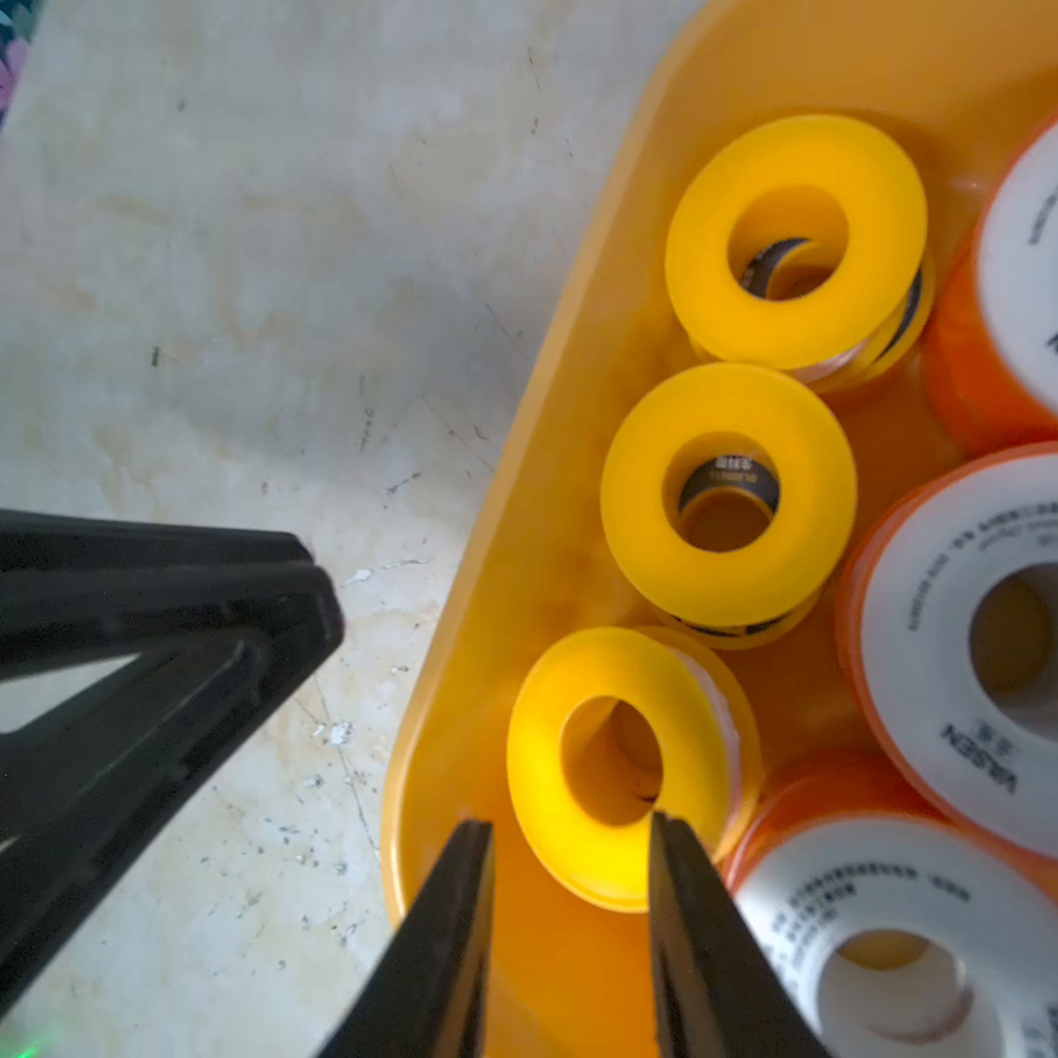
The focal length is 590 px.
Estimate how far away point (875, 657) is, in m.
0.117
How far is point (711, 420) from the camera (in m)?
0.133
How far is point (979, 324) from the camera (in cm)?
12.0
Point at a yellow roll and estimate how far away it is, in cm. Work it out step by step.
Position in the image: (729, 431)
Edge pixels: (617, 433), (836, 564)
Apparent span = √((836 - 617)² + (564 - 433)²) = 255 px
Physical span ≈ 5.4 cm
Distance = focal length × physical span / apparent span = 590 × 5.4 / 255 = 12.5 cm
